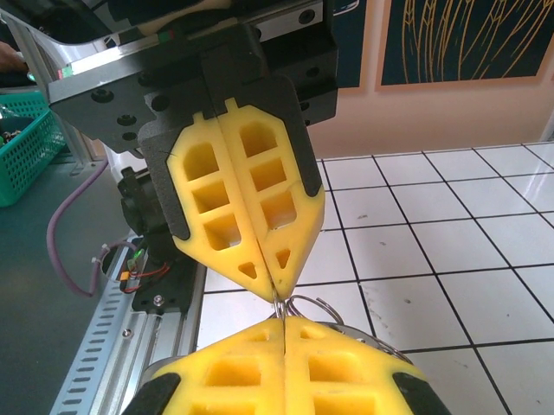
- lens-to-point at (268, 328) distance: 8.2 cm
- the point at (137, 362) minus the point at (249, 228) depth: 25.8 cm
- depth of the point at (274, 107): 10.9 cm
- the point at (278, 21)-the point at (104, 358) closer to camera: the point at (278, 21)
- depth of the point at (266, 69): 11.0 cm
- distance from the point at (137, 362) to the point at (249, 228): 33.5 cm
